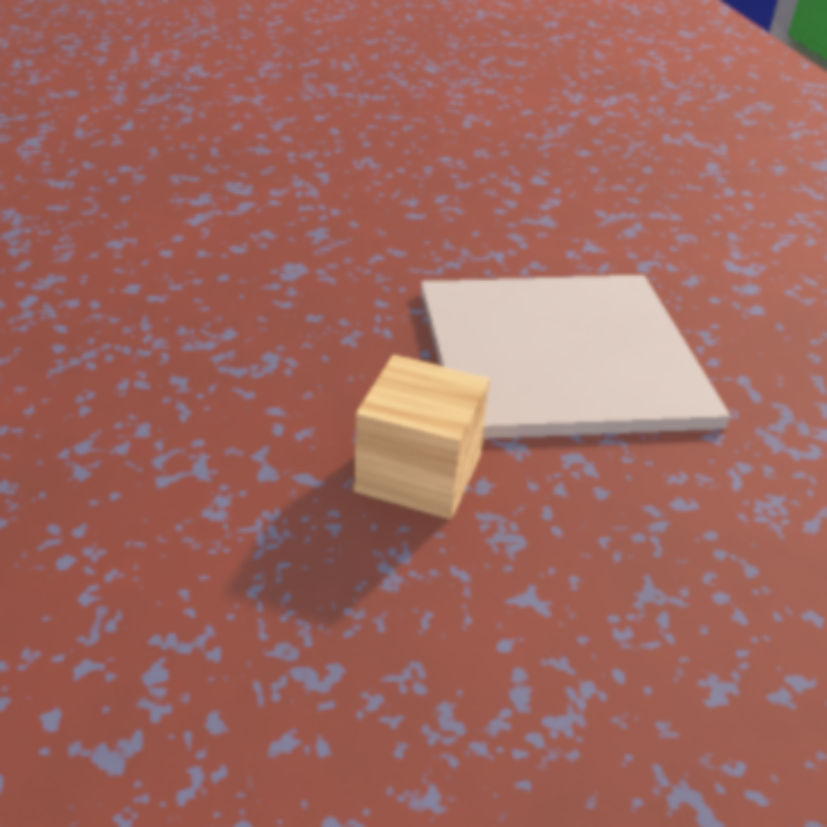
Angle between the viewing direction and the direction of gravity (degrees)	51
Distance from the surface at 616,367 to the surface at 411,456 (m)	0.11
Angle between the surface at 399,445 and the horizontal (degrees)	90
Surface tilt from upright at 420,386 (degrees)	90
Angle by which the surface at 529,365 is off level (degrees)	0
